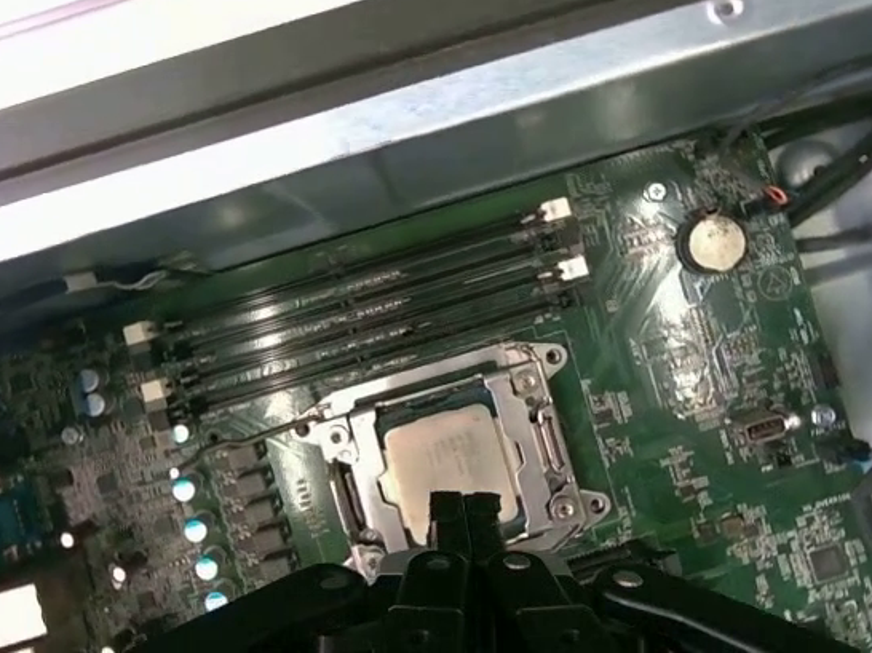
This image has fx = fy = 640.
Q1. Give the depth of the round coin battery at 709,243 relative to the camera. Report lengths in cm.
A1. 22.2

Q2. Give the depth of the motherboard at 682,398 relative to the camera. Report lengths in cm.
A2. 22.7

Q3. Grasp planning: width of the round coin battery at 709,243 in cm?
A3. 2.4

